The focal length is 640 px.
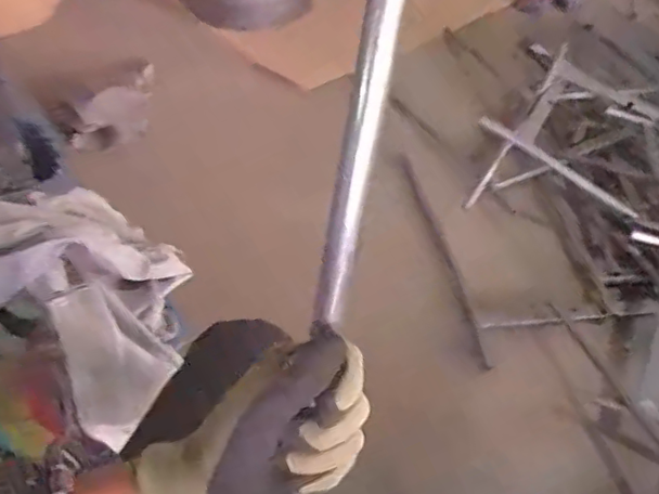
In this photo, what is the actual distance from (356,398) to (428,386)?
0.948 meters

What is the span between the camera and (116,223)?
120.2 cm

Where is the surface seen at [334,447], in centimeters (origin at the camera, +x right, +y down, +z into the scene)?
(0.3, 11.7, 36.8)

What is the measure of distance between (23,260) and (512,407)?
0.885 m

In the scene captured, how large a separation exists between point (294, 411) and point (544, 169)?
1.221 meters

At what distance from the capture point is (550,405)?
1.167m

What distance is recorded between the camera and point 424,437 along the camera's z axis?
1.242 metres

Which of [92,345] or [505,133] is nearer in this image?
[92,345]

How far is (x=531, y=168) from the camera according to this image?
143.3 cm

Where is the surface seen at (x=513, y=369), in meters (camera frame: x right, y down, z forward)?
(0.354, 0.237, 1.212)

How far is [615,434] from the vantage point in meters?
1.089

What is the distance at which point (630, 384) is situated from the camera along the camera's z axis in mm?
1199

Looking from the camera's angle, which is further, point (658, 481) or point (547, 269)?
point (547, 269)

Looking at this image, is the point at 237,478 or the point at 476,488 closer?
the point at 237,478

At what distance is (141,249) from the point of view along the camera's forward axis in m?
1.129

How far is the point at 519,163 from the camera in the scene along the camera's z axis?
1423mm

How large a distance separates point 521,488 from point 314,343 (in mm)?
933

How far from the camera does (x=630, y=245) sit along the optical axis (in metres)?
1.249

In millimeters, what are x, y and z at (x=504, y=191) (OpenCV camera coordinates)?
(403, -128, 1448)

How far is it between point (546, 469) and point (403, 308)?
0.403 metres

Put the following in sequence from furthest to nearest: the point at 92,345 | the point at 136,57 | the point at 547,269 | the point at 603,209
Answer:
1. the point at 136,57
2. the point at 603,209
3. the point at 547,269
4. the point at 92,345

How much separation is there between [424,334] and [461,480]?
28.7 centimetres

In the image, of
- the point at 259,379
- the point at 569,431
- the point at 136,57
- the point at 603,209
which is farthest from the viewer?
the point at 136,57
